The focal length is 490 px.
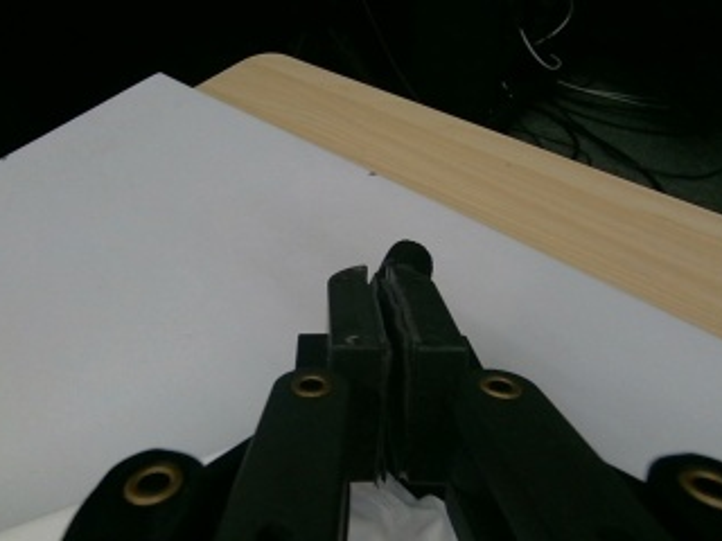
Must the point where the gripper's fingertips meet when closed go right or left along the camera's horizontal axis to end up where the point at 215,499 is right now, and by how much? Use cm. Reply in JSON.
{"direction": "left", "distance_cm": 1.9}

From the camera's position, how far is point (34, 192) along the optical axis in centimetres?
27.4

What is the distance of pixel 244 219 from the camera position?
24.9 centimetres

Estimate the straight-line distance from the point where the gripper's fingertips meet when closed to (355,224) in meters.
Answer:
0.13

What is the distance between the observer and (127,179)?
0.28 m

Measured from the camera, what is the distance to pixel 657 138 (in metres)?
1.35

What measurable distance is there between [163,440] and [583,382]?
15.4 cm

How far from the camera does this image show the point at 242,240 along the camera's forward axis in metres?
0.24

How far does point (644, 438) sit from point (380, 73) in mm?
1242

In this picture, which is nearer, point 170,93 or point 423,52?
point 170,93

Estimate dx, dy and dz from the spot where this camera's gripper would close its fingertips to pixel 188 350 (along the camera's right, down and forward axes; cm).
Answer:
(-7.3, 2.7, 8.6)

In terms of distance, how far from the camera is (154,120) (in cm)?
31.5

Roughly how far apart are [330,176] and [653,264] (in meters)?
0.17

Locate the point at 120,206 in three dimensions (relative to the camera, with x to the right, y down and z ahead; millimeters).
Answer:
(-133, -36, 261)

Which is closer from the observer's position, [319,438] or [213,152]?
[319,438]

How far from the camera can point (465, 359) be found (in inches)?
3.04

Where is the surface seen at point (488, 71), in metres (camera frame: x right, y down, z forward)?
(0.310, -0.489, 1.222)

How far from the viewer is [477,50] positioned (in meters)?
1.16

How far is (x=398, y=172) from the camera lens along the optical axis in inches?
11.85

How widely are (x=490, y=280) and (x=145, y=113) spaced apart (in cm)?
25.2

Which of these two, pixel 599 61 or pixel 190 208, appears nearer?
pixel 190 208

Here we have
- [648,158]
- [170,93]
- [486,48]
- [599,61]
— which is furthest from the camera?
[599,61]

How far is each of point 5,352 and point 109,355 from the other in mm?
49

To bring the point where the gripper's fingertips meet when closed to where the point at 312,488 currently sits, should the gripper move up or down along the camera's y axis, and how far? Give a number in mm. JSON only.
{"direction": "down", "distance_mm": 17}

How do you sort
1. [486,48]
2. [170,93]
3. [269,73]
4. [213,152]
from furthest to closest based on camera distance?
[486,48], [269,73], [170,93], [213,152]

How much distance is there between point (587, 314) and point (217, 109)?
0.828 ft

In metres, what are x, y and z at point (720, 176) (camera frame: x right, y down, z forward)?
(0.865, -0.226, 1.239)
